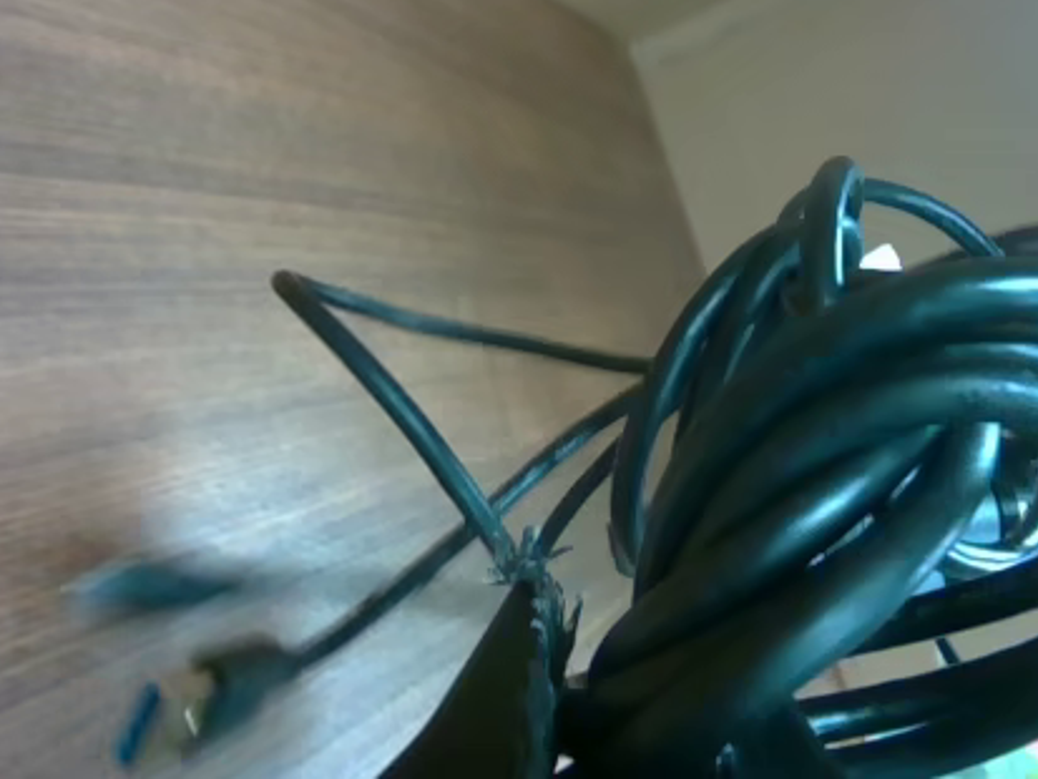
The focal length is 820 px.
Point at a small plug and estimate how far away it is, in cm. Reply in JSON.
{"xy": [202, 702], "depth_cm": 28.0}
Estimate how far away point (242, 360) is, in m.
0.341
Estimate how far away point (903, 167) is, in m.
0.836
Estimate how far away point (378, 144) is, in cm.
47.0
